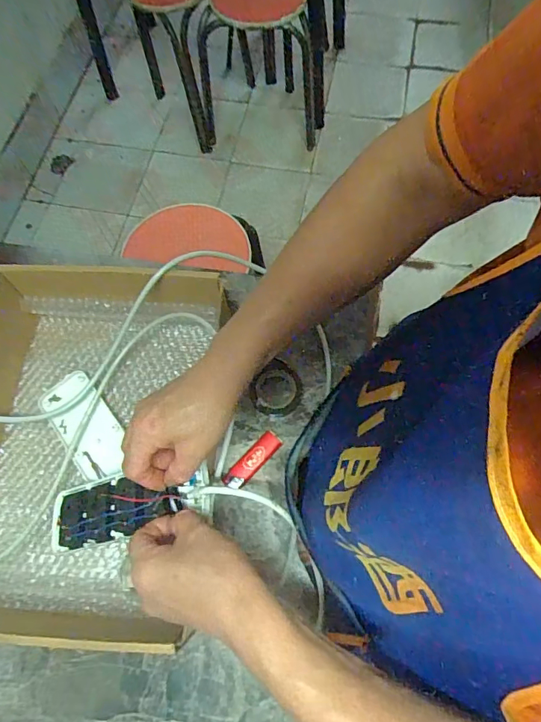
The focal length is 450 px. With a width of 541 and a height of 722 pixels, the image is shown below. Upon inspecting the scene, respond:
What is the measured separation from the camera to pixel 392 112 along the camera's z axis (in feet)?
5.72

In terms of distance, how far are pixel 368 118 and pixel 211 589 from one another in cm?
184.0

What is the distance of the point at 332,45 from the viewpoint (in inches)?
67.30

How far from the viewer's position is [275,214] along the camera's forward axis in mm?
1558

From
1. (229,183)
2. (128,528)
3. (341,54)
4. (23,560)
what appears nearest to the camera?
(128,528)

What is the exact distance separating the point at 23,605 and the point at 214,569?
0.888 feet

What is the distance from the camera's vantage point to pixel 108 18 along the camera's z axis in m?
1.35

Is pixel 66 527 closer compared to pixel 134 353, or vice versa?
pixel 66 527

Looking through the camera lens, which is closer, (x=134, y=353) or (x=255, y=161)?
(x=134, y=353)

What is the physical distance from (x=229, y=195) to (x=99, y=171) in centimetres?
51.8

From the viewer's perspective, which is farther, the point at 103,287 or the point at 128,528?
the point at 103,287

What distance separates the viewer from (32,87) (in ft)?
4.95

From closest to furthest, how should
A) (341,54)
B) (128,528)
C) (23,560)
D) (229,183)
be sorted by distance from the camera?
(128,528) < (23,560) < (229,183) < (341,54)

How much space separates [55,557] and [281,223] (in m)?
1.31

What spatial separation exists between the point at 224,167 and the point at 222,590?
150.8cm

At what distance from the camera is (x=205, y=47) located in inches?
55.35

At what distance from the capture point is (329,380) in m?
0.57

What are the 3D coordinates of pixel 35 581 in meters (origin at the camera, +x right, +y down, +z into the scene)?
(-0.248, 0.232, 0.471)

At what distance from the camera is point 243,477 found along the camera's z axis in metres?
0.52

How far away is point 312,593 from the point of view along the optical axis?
471 millimetres

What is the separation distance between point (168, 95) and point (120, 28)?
1.013 ft

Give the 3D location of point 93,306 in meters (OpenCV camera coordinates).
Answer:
(-0.220, -0.068, 0.556)

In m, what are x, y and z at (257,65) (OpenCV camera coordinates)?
(-0.047, -1.056, 1.595)
